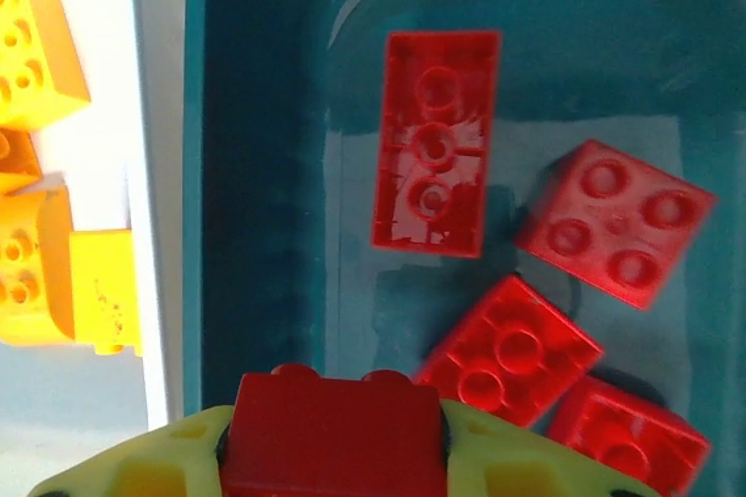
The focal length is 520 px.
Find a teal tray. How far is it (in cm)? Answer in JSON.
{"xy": [619, 19], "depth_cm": 15.3}
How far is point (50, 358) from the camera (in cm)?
21.7
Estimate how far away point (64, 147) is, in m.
0.21
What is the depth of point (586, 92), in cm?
15.7
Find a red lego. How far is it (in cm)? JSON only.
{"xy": [441, 75], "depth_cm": 14.7}
